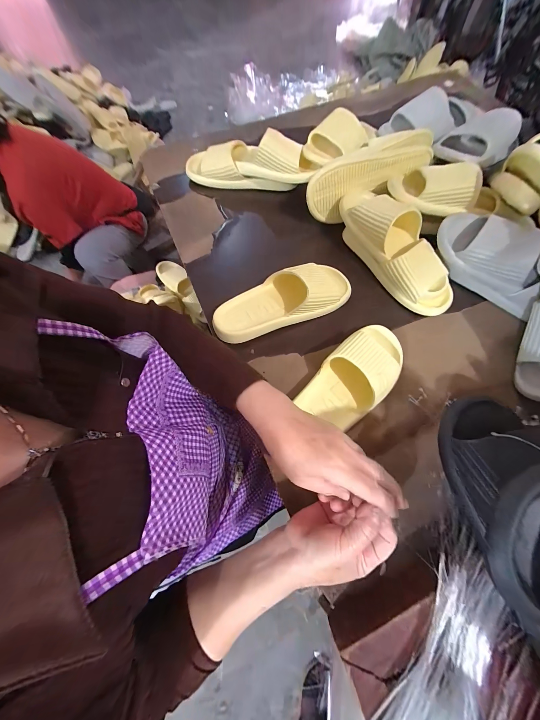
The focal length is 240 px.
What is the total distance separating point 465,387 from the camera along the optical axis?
1.277ft

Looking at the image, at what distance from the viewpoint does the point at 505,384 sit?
39.4 centimetres

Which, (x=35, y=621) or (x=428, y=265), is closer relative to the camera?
(x=35, y=621)

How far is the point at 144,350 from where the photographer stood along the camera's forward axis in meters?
0.288

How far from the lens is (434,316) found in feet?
1.433

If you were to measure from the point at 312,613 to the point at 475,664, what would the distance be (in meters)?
0.955

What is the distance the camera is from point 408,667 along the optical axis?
0.227m

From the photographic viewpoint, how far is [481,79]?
1635 mm

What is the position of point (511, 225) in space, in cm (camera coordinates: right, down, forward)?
(40.5, -22.5, 40.7)

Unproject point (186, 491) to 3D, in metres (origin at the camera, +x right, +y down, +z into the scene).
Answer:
(-0.080, 0.127, 0.235)

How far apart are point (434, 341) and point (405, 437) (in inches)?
7.02

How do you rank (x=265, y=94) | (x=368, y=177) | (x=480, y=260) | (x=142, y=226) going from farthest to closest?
1. (x=265, y=94)
2. (x=142, y=226)
3. (x=368, y=177)
4. (x=480, y=260)

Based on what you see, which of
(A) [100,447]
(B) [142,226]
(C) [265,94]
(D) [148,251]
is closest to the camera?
(A) [100,447]

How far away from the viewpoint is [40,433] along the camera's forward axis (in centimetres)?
16.7

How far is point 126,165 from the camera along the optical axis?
1.545m

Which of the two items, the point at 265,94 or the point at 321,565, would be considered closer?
the point at 321,565

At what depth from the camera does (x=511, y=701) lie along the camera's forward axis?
8.67 inches

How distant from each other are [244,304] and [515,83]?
2715 mm

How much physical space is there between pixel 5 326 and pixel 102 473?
12.7 cm

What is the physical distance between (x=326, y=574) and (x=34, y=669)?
21.0cm

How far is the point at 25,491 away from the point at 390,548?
0.997 ft

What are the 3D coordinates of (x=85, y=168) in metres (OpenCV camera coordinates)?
(-0.708, -0.733, 0.931)

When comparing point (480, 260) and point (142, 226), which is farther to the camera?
point (142, 226)
